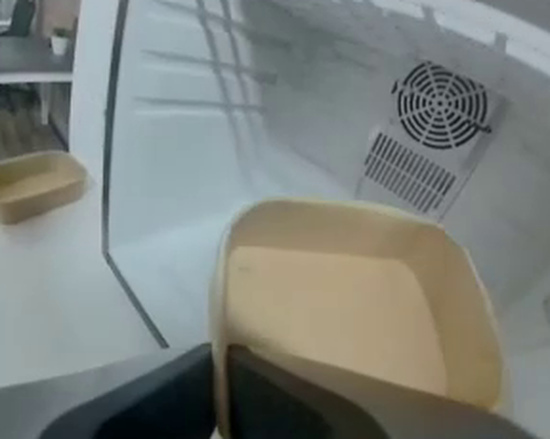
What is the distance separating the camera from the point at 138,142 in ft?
0.799

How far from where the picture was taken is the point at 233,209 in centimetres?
41.7

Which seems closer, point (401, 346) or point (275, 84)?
point (401, 346)

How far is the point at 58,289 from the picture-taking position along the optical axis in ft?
0.958

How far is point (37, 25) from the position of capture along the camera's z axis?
68.09 inches

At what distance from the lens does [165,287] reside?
293mm

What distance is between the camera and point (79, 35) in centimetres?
80.2

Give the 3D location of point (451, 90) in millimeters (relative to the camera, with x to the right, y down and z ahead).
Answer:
(160, -111, 229)

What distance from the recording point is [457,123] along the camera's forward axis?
23.7 cm

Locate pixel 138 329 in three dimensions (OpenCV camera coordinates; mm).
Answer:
(-153, 129, 296)

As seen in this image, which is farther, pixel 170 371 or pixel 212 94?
pixel 212 94

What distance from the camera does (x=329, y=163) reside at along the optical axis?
33.9 cm

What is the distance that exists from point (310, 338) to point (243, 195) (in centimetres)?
29.3

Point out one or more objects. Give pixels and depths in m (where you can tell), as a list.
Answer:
- wire shelf (440, 42)
- container (356, 319): 0.159 m

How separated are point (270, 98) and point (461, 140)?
0.704 feet

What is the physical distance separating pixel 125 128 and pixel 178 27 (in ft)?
0.326

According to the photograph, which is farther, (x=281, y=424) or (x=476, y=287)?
(x=476, y=287)

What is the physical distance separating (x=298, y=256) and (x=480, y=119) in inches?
8.26
